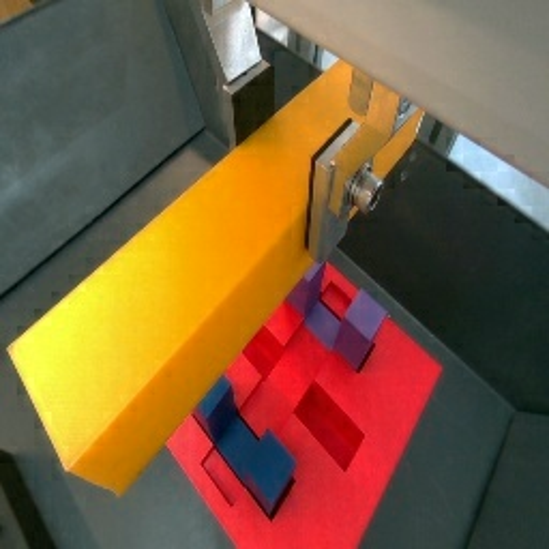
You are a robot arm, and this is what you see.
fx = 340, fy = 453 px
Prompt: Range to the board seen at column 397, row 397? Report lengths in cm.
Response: about 33cm

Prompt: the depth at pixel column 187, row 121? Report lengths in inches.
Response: about 22in

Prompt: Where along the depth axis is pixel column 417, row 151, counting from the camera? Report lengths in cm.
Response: about 33cm

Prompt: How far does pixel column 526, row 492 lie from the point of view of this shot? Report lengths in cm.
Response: about 32cm

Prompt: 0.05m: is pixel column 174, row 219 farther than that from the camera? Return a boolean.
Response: true

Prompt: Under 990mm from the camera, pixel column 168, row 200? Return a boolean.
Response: true

